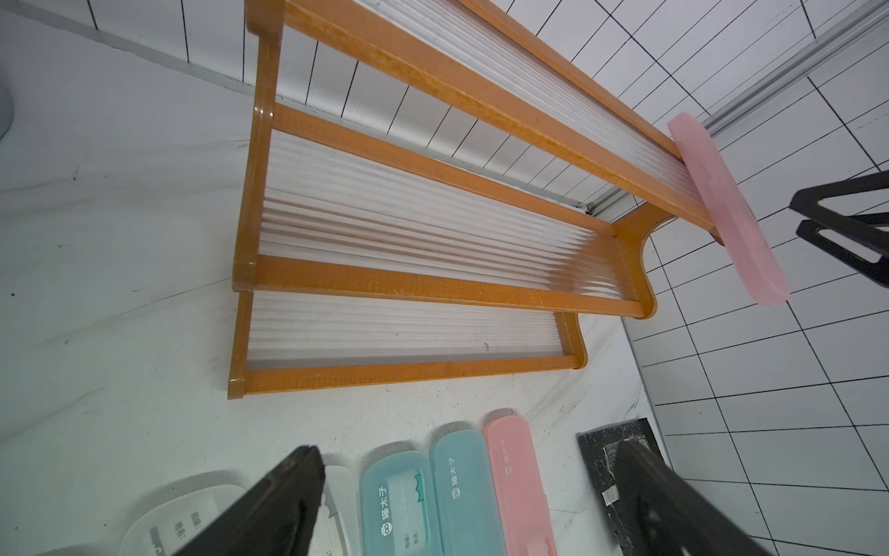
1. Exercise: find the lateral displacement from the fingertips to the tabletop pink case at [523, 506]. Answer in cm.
9 cm to the right, approximately.
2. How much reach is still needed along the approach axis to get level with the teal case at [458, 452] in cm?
Estimated 18 cm.
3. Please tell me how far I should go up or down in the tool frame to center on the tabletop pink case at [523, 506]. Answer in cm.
It's 34 cm down in the gripper's frame.
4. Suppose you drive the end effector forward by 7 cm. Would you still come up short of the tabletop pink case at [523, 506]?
Yes.
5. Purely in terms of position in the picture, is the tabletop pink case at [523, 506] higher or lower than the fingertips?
In the picture, the tabletop pink case at [523, 506] appears lower than the fingertips.
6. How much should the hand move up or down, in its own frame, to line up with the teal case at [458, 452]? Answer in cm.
Move the gripper 25 cm down.
